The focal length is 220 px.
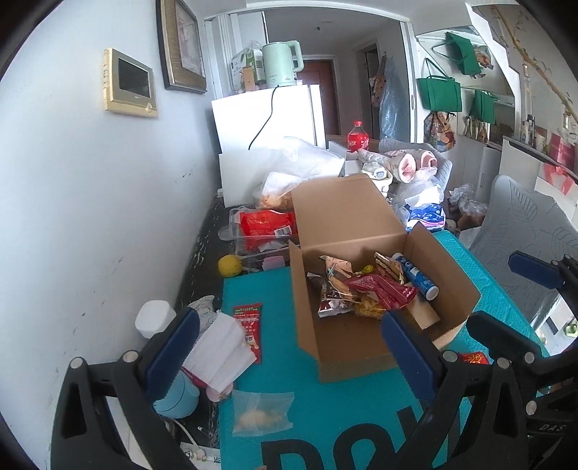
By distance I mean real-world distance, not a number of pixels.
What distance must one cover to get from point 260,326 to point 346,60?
146.15 inches

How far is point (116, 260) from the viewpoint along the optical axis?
0.303 metres

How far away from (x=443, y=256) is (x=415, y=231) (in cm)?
9.6

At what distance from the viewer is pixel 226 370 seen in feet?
0.977

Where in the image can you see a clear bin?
[260, 240]

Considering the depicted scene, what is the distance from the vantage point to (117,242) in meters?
0.313

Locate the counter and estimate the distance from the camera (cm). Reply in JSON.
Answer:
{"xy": [206, 246], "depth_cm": 65.1}

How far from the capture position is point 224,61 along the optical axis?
1.108 m

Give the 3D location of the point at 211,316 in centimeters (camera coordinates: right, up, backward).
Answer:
(-14.3, -13.5, -38.3)

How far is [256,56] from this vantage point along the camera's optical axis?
84.8 centimetres

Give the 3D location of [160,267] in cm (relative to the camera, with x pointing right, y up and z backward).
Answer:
(-29.9, -5.4, -45.6)

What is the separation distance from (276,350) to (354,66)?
3526 mm

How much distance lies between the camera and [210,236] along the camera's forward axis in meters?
0.696

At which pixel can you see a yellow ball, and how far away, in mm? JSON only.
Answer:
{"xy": [229, 266], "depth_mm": 495}

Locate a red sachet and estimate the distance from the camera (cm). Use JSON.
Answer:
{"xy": [249, 325], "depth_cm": 38.5}

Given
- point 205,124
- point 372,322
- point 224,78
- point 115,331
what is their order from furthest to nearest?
point 224,78 → point 205,124 → point 372,322 → point 115,331

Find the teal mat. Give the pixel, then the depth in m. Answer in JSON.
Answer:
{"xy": [275, 289], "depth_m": 0.462}

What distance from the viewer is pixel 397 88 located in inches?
61.06

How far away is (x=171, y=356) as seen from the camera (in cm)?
7.2

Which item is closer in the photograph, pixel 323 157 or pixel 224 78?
pixel 323 157

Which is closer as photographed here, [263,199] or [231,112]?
[263,199]

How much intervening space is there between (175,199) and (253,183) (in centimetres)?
24.1

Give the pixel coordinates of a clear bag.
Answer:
[260,416]
